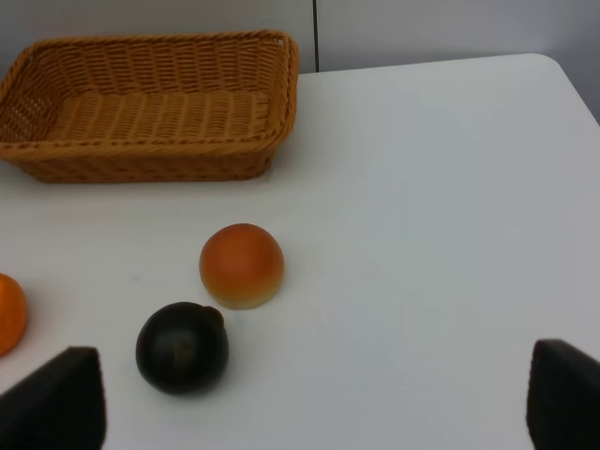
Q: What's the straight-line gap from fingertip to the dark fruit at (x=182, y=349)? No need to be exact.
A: About 0.27 meters straight-line.
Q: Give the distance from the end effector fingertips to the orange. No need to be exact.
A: I estimate 0.37 meters.
